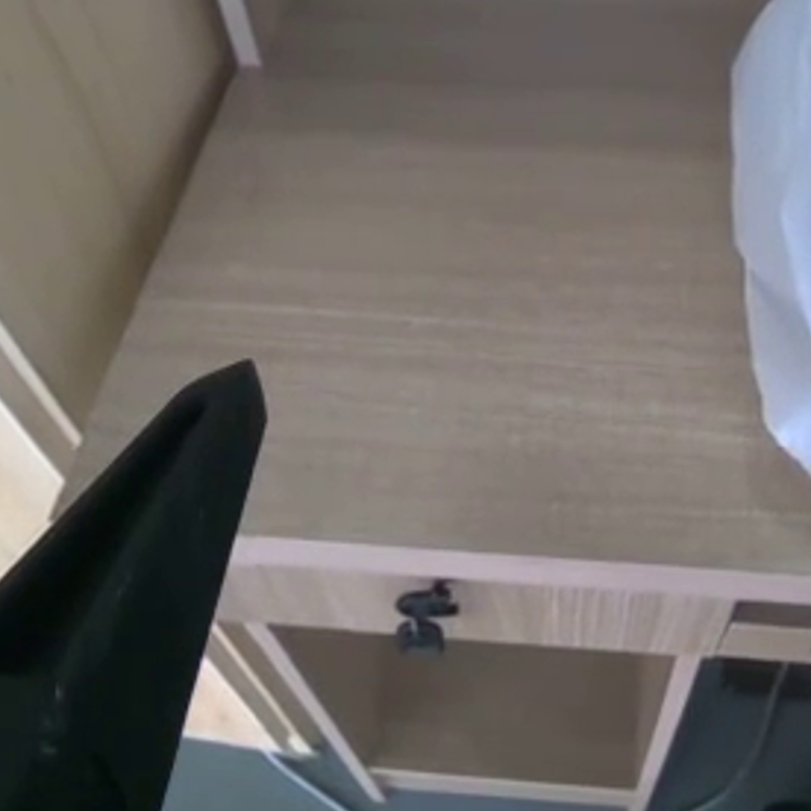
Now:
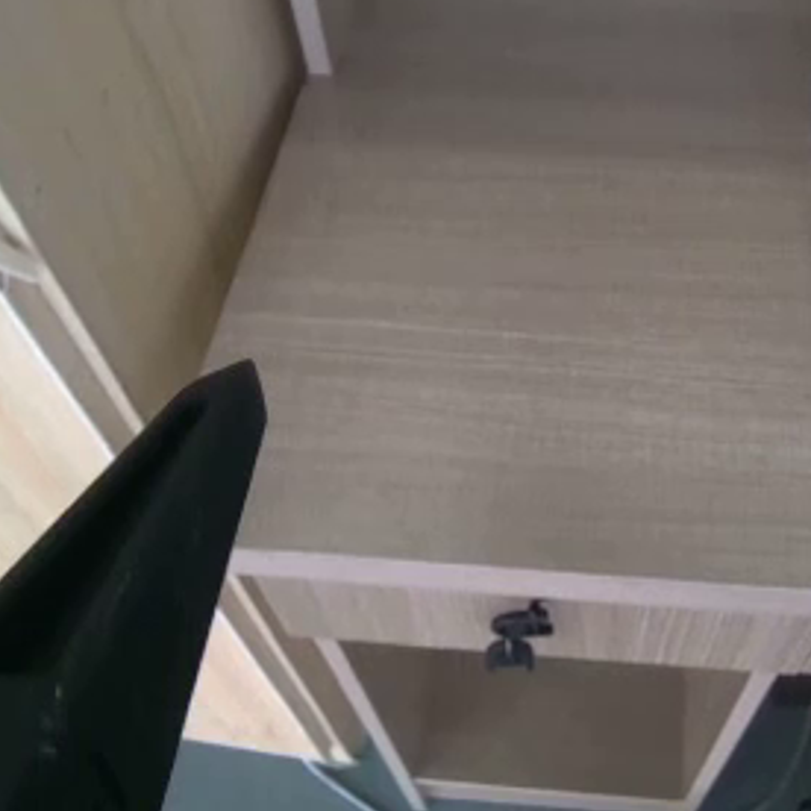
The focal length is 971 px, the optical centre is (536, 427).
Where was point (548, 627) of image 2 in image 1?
[452, 607]
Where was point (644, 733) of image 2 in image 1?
[598, 721]
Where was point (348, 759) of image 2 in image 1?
[307, 750]
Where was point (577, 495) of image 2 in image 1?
[478, 476]
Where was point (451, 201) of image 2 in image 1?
[372, 189]
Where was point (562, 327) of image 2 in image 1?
[474, 313]
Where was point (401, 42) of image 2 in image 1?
[332, 33]
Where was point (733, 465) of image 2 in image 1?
[634, 447]
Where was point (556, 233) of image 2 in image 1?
[474, 221]
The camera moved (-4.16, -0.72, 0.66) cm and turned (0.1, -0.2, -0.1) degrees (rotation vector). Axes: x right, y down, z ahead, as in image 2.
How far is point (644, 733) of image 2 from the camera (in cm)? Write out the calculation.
Match in image 1: (598, 721)
Lens distortion: small
With the camera's turn undone = (598, 721) rotated by (-0.1, 0.2, 0.1) degrees = (601, 723)
Disparity in x = 601 - 644 = -43 px
Pixels from centre = 601 - 536 = 65 px
Depth = (focal length × move right - pixels from centre × move ahead) / disparity = (971 × (-4.16) - 65 × 0.66) / (-43) = (-4039.36 - 42.9) / (-43) = -4082.26 / (-43) = 94.9 cm
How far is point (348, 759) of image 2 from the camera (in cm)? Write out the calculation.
Match in image 1: (307, 750)
Lens distortion: small
With the camera's turn undone = (307, 750) rotated by (-0.1, 0.2, 0.1) degrees = (310, 751)
Disparity in x = 310 - 348 = -38 px
Pixels from centre = 310 - 536 = -226 px
Depth = (focal length × move right - pixels from centre × move ahead) / disparity = (971 × (-4.16) - (-226) × 0.66) / (-38) = (-4039.36 - (-149.16)) / (-38) = -3890.2 / (-38) = 102.4 cm
